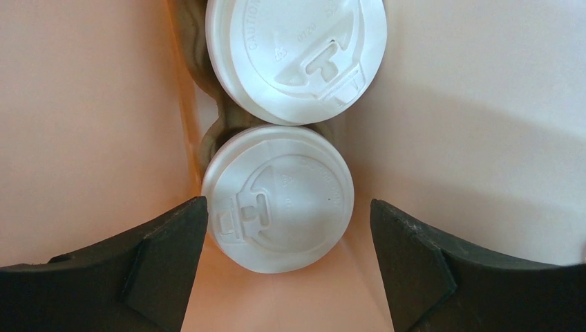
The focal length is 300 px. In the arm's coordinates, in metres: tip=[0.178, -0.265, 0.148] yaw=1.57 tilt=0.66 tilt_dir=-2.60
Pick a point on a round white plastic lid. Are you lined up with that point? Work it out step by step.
Round white plastic lid: at (277, 188)
Spot straight below the gripper: (292, 198)
Offset right in the picture ≈ -0.007 m
Offset up in the picture ≈ 0.005 m
Picture right, in the arm's axes = (cos(yaw), sin(yaw)) = (cos(1.57), sin(1.57)) = (0.001, 1.000)
Picture up, in the arm's axes = (-sin(yaw), cos(yaw)) = (-1.000, 0.001)
Move = offset right * picture right + offset up * picture up = -0.007 * (0.001, 1.000) + 0.005 * (-1.000, 0.001) = (-0.005, -0.007) m
Target = tip + move = (0.178, -0.265) + (-0.005, -0.007) = (0.173, -0.272) m
Distance to move = sqrt((-0.005)^2 + (-0.007)^2) = 0.009 m
Lined up (within 0.02 m)? 0.009 < 0.02, so yes
